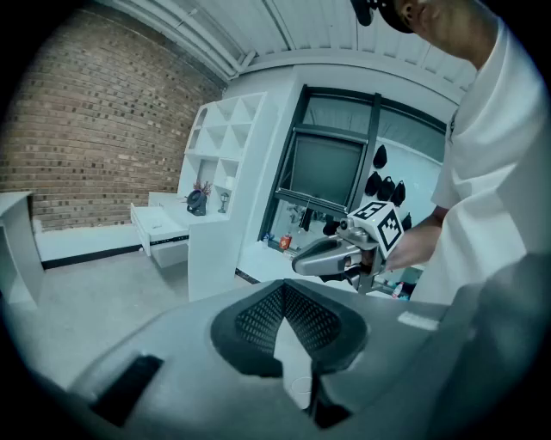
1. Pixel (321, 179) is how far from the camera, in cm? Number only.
145.3
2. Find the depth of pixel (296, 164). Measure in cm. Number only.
154.3
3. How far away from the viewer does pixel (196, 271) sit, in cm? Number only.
88.4
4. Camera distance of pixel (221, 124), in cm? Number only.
107.4
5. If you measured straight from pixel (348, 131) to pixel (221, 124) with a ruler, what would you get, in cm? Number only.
134.0
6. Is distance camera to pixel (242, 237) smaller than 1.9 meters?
yes
